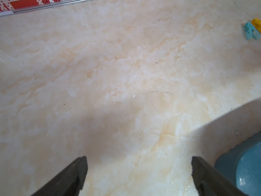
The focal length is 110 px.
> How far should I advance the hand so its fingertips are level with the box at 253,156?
8.0 cm in the pointing direction.
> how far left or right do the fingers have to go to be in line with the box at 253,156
21.6 cm right, roughly.
